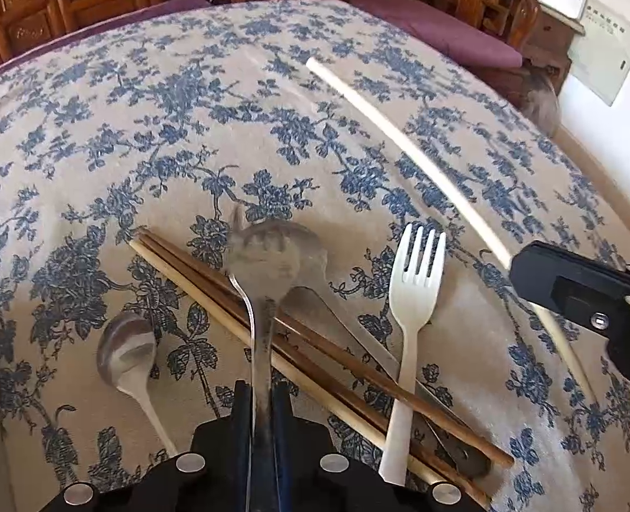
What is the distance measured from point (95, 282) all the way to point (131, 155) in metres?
0.102

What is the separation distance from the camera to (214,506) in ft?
0.206

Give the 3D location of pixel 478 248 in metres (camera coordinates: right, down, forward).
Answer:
(0.097, -0.007, 0.200)

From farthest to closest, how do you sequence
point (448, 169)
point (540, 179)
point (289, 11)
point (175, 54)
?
point (289, 11) > point (175, 54) > point (540, 179) > point (448, 169)

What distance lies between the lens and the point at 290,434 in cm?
8.7

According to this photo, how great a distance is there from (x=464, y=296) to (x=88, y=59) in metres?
0.457

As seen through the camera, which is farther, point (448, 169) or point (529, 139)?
point (529, 139)

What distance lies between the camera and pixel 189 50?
1.088 feet

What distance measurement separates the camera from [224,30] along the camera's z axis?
376 millimetres

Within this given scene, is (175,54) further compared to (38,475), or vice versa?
(175,54)

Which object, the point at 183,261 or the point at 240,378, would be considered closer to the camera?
the point at 240,378

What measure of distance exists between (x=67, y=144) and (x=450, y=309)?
285 millimetres

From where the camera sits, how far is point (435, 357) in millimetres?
155

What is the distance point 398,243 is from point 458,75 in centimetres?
29.8

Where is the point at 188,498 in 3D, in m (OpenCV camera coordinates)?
(-0.027, 0.053, 0.063)

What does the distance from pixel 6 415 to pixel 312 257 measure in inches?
6.47

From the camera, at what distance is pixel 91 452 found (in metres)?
0.109

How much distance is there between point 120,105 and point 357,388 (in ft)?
0.927

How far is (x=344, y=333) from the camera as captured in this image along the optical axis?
157 millimetres

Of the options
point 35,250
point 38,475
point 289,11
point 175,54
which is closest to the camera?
point 38,475

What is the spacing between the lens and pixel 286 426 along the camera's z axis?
90 millimetres

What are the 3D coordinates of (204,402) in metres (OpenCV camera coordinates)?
(-0.044, 0.058, 0.131)

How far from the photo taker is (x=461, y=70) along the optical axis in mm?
379
